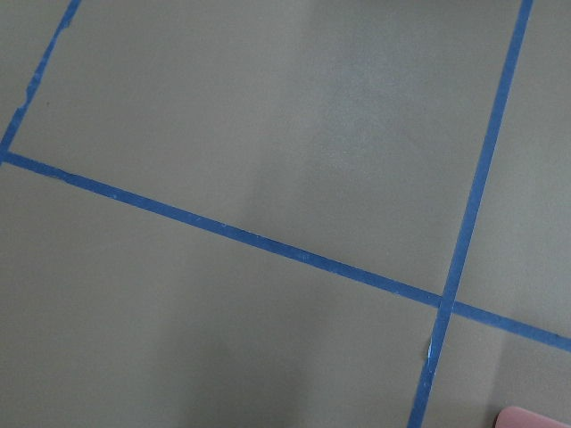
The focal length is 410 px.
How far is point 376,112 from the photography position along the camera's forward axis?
1.171ft

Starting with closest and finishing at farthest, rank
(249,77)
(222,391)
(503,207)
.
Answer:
(222,391)
(503,207)
(249,77)

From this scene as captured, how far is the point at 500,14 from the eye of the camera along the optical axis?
0.37m

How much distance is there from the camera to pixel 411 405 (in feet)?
1.02

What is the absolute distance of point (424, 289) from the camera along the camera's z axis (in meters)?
0.33

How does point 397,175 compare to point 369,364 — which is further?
point 397,175

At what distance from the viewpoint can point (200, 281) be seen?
334 mm

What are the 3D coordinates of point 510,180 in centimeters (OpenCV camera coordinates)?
(18.6, -2.7, 34.3)

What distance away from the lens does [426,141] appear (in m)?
0.35

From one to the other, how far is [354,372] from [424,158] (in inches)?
7.21

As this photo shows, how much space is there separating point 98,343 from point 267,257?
0.15 meters

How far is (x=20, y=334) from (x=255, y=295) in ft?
0.63

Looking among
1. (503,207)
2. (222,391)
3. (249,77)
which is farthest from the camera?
(249,77)

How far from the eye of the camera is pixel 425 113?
0.36 metres

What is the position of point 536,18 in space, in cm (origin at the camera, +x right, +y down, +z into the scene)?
(22.5, -17.5, 37.0)

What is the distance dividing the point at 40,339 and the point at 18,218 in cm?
10.2

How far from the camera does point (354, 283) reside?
13.01 inches

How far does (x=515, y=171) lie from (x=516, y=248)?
0.06 metres

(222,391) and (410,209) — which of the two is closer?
(222,391)

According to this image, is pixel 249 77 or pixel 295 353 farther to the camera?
pixel 249 77

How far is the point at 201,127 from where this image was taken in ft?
1.18

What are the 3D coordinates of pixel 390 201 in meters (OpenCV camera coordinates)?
(0.086, -0.009, 0.342)

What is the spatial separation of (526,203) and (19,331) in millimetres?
424
